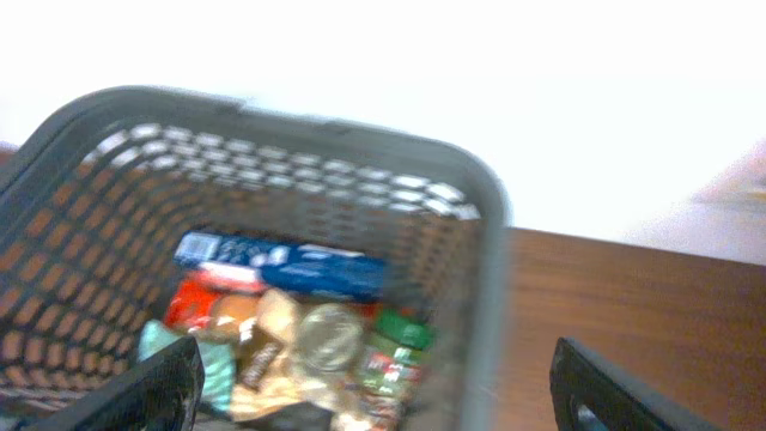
**How far are the fingers' ends from the green-lidded jar at column 400, row 340?**
around 34.1 cm

